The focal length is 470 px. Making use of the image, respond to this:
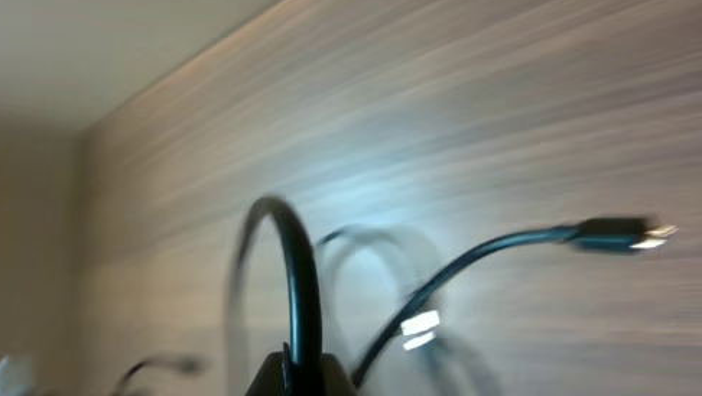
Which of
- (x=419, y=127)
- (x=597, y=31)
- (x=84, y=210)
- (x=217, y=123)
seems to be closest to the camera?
(x=597, y=31)

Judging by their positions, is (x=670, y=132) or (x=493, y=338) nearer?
(x=670, y=132)

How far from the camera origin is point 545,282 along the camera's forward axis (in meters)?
0.352

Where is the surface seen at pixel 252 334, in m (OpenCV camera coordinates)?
(-0.117, 0.160, 0.538)

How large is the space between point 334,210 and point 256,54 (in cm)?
23.8

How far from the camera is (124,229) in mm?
756

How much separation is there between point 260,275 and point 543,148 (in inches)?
12.97

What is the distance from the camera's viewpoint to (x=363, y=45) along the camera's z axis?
1.554 feet

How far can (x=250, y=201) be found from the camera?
0.561 m

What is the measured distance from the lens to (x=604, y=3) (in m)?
0.346

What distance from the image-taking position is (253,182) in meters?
0.560

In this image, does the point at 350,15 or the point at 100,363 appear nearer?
the point at 350,15

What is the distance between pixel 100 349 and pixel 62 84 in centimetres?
45.4

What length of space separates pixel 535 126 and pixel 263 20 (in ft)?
1.190

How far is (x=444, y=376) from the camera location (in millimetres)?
391

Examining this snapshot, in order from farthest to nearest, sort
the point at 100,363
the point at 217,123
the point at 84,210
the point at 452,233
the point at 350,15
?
the point at 84,210
the point at 100,363
the point at 217,123
the point at 350,15
the point at 452,233

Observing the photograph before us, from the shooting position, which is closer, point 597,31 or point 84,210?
point 597,31

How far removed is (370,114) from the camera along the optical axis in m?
0.461

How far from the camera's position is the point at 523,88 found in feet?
1.227

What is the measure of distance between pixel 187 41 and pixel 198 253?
29.2 cm

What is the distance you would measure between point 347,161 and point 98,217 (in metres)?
0.580

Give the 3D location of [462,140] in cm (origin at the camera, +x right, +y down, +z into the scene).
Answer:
(9.1, -4.7, 40.1)

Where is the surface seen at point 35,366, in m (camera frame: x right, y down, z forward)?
(-0.578, 0.308, 0.795)
